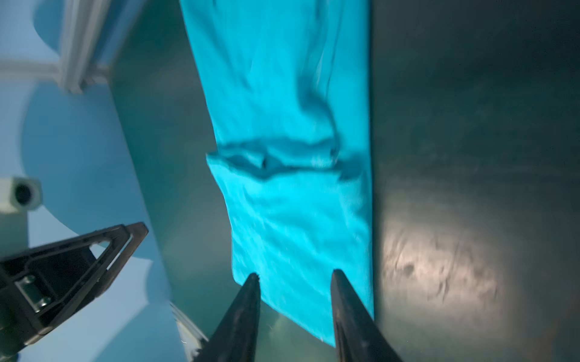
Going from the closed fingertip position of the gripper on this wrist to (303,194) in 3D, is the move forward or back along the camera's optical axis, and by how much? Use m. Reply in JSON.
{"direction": "forward", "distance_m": 0.097}

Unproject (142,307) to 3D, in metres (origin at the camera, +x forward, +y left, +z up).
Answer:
(0.653, 0.476, -0.416)

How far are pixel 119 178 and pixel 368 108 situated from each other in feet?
2.334

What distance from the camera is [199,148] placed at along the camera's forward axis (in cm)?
32.4

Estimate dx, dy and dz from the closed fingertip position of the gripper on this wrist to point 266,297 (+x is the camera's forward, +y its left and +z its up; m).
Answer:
(0.172, 0.030, -0.107)

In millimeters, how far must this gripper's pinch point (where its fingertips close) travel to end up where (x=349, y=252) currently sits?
106

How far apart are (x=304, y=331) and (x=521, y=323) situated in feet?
0.738

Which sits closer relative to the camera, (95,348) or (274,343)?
(274,343)

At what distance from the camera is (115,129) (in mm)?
583

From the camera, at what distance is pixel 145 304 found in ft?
2.163

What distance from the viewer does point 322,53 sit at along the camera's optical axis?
0.159 meters

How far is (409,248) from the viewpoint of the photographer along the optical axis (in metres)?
0.162

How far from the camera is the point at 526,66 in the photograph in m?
0.103

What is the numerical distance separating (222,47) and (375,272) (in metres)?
0.260

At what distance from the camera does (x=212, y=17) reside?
0.215 m

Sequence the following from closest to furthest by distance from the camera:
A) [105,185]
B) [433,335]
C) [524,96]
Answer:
[524,96] < [433,335] < [105,185]

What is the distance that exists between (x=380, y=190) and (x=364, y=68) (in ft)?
0.290

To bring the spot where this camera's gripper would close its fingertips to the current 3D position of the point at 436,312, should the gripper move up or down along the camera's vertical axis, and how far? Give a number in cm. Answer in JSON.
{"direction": "down", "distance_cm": 5.6}

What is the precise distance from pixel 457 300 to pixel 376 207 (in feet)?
0.269

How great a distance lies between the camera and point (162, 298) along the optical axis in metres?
0.693

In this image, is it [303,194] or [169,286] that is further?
[169,286]

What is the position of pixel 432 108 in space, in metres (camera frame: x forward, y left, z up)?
(0.131, -0.091, 0.037)

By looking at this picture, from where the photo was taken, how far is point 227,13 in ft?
0.660

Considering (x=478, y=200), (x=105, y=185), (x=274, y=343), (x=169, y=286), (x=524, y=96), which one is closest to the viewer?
(x=524, y=96)

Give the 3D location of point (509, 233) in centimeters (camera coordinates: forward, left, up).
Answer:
(12.3, -13.2, -3.7)

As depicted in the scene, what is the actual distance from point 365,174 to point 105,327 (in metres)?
0.850

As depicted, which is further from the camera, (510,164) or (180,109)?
(180,109)
